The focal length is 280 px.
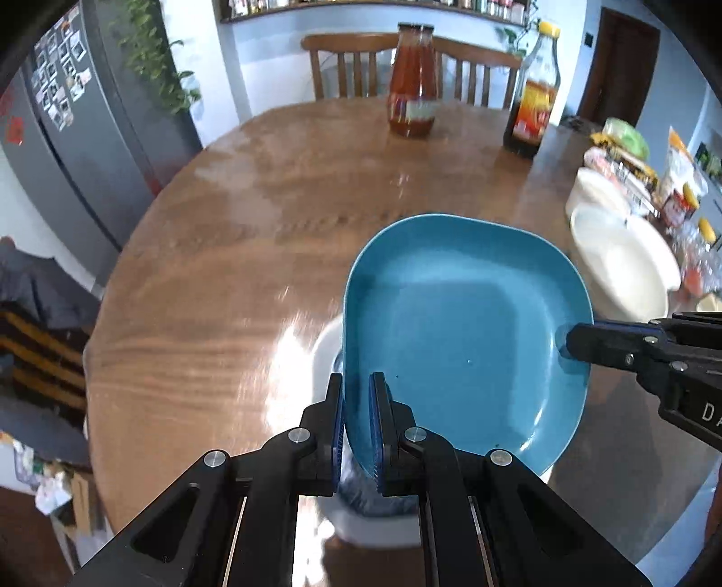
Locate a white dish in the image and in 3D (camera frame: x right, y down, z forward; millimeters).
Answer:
(325, 356), at (-19, 28, 159)

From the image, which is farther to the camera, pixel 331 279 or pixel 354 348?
pixel 331 279

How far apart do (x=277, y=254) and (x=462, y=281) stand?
168mm

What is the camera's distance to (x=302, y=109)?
43.4cm

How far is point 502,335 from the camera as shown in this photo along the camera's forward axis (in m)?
0.13

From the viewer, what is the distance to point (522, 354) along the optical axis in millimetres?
128

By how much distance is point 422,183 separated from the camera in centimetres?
29.1

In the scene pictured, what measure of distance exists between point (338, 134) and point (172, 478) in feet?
1.51

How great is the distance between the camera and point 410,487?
63 millimetres

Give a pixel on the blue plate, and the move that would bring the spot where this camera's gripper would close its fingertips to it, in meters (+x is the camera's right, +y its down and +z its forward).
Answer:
(465, 329), offset (0.054, -0.024, 0.004)

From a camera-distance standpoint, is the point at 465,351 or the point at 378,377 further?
the point at 465,351

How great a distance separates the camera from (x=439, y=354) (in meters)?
0.13

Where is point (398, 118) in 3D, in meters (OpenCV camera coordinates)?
(0.057, -0.268, 0.324)

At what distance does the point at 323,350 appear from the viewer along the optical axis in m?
0.16

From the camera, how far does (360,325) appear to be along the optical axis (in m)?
0.13

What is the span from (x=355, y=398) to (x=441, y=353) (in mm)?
48

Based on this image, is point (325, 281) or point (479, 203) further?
point (479, 203)

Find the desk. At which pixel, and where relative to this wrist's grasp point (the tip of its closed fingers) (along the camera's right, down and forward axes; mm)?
(253, 252), offset (-99, -87, 114)

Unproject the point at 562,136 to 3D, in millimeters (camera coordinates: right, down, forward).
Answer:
(473, -399, 422)

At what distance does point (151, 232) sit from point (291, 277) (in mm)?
227
